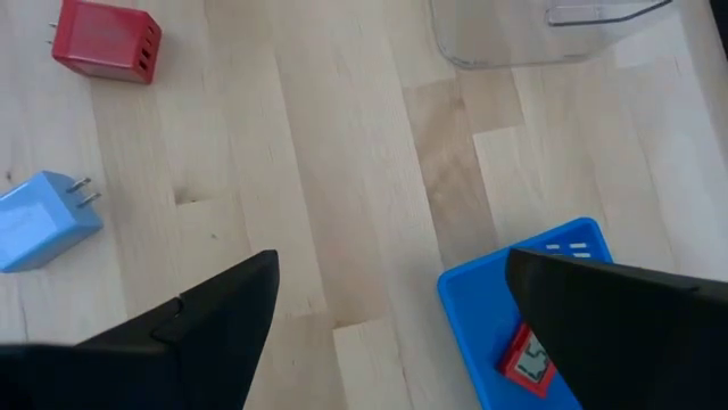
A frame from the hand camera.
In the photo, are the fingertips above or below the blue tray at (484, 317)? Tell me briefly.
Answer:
The fingertips appear above the blue tray at (484, 317) in the photo.
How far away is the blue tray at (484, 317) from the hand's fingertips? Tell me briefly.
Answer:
Roughly 20.3 cm.
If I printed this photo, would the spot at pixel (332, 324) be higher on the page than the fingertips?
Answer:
No.
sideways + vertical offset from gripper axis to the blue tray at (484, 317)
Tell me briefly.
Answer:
Move 8.2 cm to the right and 12.4 cm down.
